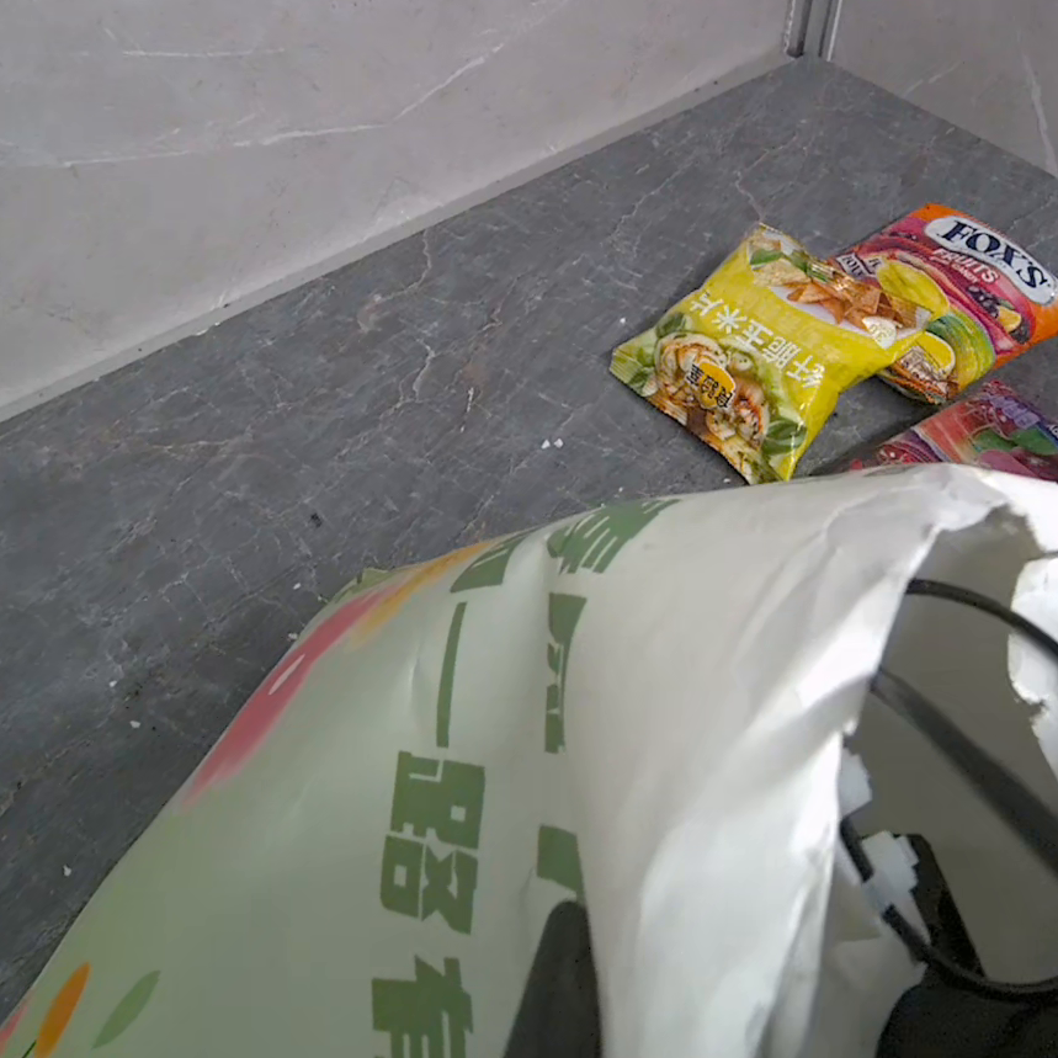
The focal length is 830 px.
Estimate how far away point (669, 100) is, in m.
0.71
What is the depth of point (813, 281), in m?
0.48
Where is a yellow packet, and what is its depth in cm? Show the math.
Location: (749, 361)
Edges: (705, 284), (835, 402)
Span in the image = √((835 − 705)² + (402 − 284)²) = 176 px
Actual span ≈ 10.0 cm
Depth = focal length × actual span / span in the image = 830 × 10.0 / 176 = 47.2 cm
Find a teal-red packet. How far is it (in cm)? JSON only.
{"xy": [995, 434], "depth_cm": 42.4}
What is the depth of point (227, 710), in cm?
37.1
